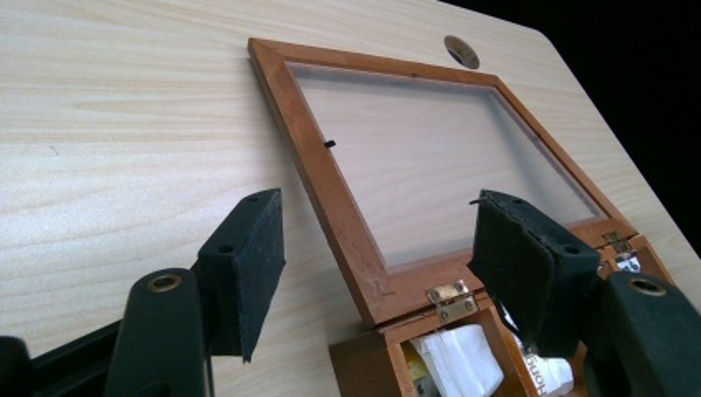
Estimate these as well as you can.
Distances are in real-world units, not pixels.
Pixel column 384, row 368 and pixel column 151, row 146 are 154 mm apart.
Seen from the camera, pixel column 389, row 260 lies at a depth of 218 mm.
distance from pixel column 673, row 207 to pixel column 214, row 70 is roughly 698 mm
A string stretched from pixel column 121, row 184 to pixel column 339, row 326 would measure 127 mm.
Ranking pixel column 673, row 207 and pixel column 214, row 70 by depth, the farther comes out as pixel column 673, row 207.
